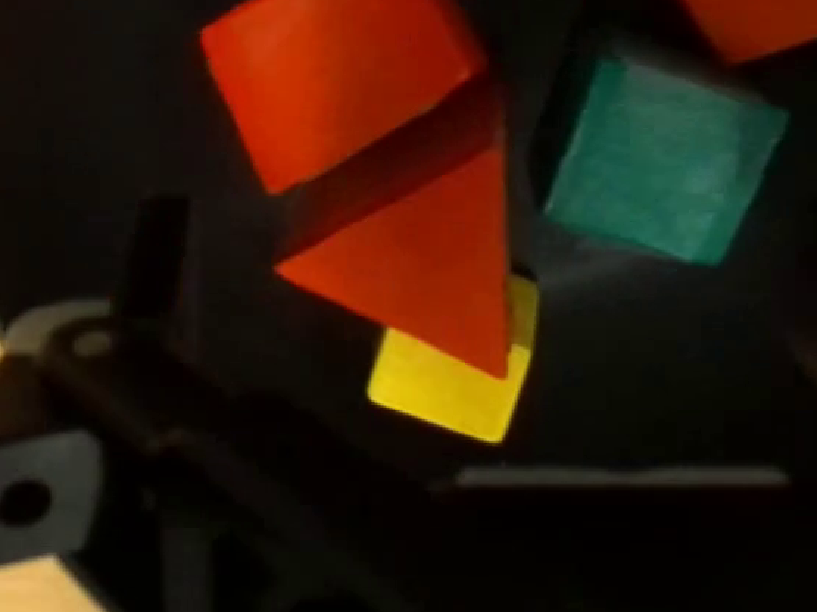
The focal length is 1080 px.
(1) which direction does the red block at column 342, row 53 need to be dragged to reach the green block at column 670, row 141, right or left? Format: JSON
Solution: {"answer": "right"}
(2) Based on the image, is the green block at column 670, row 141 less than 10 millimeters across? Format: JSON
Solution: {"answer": false}
